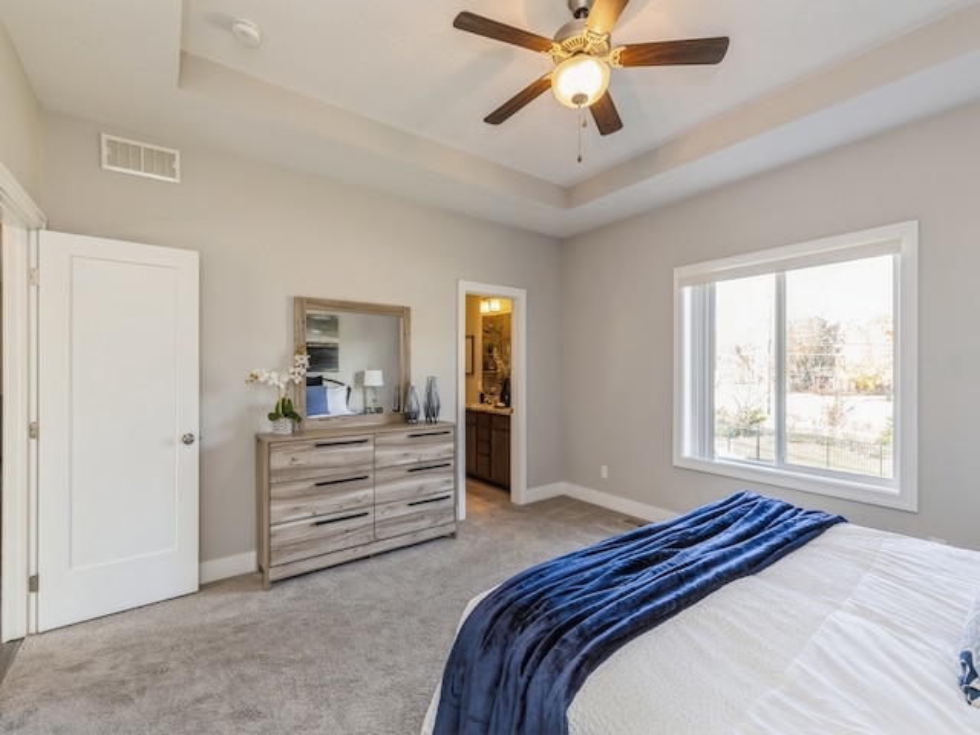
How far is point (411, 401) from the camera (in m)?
3.789
